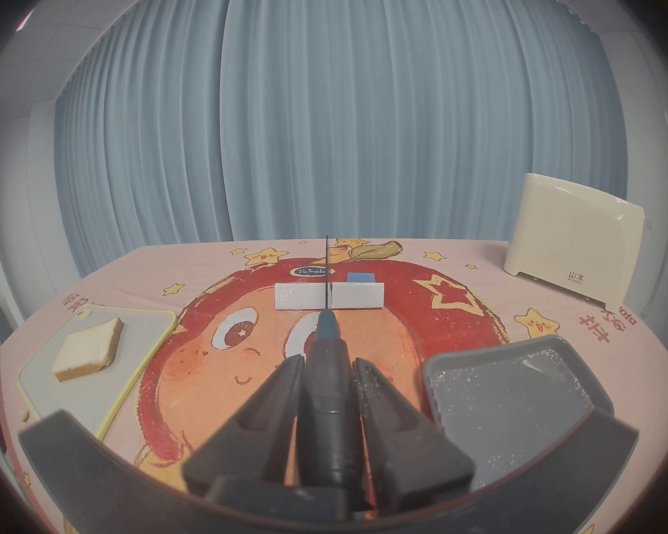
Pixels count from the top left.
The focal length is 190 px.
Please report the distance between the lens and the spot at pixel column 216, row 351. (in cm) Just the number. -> 15.0
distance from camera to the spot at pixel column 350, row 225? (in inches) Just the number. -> 35.8
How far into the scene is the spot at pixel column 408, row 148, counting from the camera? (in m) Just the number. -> 0.733
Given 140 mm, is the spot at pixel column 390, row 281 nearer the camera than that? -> nope
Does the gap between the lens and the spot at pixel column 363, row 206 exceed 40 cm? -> yep
